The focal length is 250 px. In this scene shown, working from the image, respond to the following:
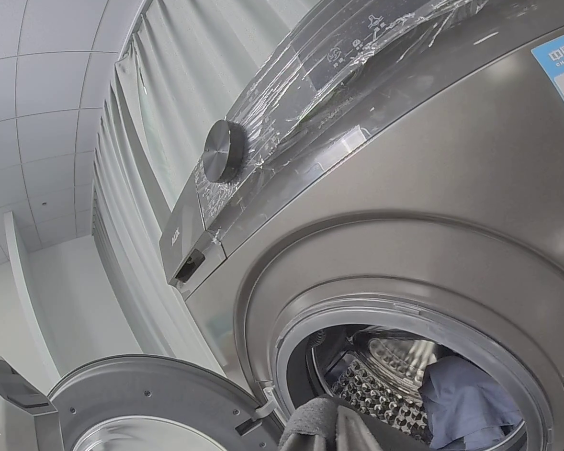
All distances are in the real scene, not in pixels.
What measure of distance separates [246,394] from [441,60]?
0.429 metres

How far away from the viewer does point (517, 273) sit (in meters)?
0.104

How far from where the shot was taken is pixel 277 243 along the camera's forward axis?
0.750 feet

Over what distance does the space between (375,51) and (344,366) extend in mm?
588

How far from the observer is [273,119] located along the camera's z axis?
19.7 centimetres

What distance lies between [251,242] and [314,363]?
0.228 m

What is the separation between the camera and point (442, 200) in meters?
0.128

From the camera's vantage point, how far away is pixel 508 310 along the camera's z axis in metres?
0.110

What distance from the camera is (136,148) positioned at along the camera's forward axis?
61.55 inches

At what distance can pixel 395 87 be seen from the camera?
0.134 metres

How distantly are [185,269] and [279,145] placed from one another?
0.261 meters

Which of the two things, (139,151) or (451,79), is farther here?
(139,151)

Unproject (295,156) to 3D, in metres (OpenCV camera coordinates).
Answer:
(0.010, -0.053, 0.192)

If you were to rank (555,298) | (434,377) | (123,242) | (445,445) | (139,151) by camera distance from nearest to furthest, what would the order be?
(555,298) → (445,445) → (434,377) → (139,151) → (123,242)

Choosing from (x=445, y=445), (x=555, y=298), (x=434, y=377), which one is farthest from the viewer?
(x=434, y=377)

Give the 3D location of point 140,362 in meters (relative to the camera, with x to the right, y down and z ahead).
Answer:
(-0.207, 0.179, 0.295)

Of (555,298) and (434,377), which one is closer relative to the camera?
(555,298)

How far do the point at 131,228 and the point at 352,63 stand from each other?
2132mm

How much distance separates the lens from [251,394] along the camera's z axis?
0.339m

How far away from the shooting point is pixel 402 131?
13.7 cm

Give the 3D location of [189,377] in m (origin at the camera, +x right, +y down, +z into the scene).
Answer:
(-0.137, 0.203, 0.297)

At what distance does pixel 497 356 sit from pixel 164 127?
1632 mm

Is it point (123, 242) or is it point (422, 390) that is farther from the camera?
point (123, 242)
